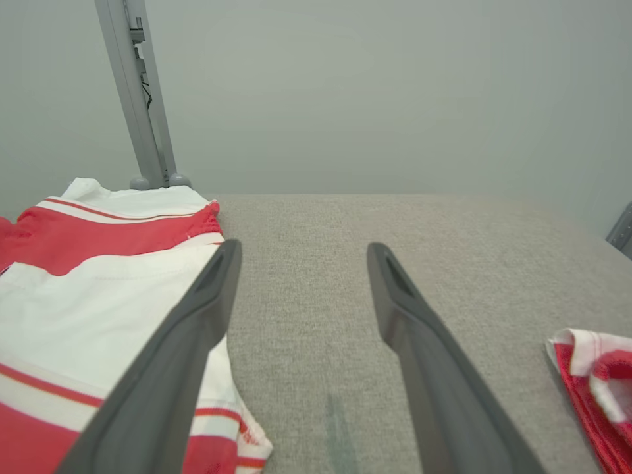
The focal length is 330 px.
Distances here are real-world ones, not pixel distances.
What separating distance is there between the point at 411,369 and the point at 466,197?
1.090 feet

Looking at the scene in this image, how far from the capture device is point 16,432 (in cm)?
12.3

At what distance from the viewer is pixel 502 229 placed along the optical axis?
30.4 centimetres

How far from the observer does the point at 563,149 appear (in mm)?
618

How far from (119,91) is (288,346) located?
0.546m

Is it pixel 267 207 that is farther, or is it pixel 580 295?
pixel 267 207

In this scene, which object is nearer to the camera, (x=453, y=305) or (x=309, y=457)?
(x=309, y=457)

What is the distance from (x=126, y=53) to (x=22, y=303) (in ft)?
1.547

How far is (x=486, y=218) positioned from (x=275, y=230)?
207mm

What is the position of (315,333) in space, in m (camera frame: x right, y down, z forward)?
(-0.001, 0.055, 0.186)

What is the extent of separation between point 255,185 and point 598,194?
718mm

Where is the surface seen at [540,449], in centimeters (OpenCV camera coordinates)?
(10.3, 9.7, 14.6)

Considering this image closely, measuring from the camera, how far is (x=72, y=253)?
0.706ft

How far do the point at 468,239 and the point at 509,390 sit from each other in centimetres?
14.1

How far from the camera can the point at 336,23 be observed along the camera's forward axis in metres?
0.491

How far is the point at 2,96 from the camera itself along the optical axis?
1.625 feet

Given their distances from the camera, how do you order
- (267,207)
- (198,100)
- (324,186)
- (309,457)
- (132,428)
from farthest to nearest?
(324,186)
(198,100)
(267,207)
(309,457)
(132,428)

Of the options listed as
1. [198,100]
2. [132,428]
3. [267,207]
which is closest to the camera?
[132,428]

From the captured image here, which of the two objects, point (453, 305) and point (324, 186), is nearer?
point (453, 305)

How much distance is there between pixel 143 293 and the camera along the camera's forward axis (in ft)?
0.608

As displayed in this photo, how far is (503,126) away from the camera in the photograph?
1.937 ft

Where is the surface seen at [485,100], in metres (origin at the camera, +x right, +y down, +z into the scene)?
(0.296, -0.240, 0.564)

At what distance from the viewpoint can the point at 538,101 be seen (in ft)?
1.861
